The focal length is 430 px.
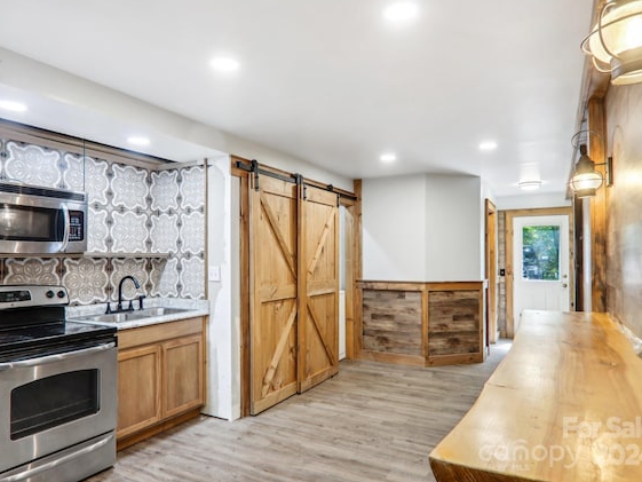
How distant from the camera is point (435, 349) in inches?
216

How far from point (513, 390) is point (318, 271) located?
12.4 feet

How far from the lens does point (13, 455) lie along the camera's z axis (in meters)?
2.29

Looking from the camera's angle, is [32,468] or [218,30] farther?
[32,468]

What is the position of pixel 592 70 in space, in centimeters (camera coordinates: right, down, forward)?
(142, -89, 227)

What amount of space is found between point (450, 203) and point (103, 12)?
182 inches

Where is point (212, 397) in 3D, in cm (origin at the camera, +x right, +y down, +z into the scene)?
(-95, 136, 374)

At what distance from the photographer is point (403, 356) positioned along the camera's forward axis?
219 inches

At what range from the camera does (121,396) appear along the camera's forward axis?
3.04 meters

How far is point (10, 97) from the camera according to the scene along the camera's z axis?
2.33m

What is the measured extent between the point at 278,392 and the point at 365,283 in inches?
85.9

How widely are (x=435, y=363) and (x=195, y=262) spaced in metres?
3.32

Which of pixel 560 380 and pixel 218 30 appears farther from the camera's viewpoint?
pixel 218 30

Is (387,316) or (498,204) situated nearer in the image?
(387,316)

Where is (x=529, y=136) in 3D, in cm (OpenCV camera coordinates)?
(182, -91, 379)

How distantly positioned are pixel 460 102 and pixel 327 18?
4.56ft

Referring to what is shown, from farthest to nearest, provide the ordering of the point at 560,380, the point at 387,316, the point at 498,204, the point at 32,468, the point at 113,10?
the point at 498,204 > the point at 387,316 > the point at 32,468 > the point at 113,10 > the point at 560,380

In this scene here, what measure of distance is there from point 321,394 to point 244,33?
349 cm

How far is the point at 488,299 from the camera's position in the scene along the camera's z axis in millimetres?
6270

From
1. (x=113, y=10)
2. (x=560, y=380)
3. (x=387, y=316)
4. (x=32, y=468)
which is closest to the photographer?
(x=560, y=380)

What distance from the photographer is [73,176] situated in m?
3.37

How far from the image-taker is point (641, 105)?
1.59 m

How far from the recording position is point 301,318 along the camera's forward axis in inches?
176
